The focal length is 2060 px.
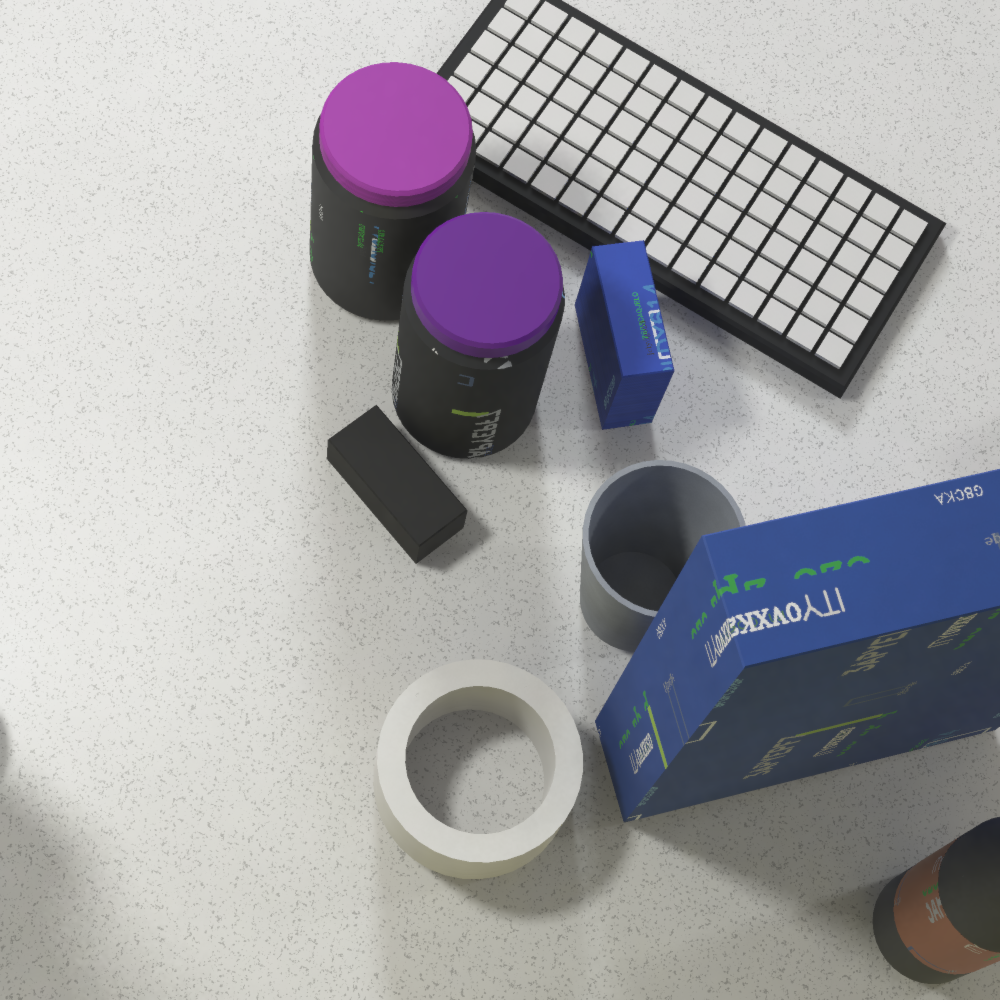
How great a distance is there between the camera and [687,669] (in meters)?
0.882

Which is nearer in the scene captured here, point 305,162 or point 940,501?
point 940,501

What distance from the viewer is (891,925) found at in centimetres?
104.1

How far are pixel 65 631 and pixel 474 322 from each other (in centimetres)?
27.8

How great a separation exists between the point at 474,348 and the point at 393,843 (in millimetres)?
261

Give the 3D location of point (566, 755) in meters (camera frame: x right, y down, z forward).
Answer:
(0.034, 0.129, 1.039)

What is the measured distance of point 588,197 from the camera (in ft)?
3.894

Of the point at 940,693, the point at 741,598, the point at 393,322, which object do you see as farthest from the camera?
the point at 393,322

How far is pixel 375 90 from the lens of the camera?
1.048 m

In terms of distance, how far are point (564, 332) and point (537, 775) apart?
0.258 meters

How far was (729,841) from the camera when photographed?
1081 mm

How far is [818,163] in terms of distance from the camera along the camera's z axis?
1.210m

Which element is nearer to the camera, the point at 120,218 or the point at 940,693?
the point at 940,693

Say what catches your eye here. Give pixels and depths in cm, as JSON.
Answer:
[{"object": "box", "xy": [813, 648], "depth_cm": 80.3}]

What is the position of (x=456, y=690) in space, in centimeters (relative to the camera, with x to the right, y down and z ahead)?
(-2.2, 9.7, 104.8)

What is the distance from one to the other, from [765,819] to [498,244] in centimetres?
33.4

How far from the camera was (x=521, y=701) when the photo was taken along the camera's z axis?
41.37 inches

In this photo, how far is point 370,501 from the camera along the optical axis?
3.651ft
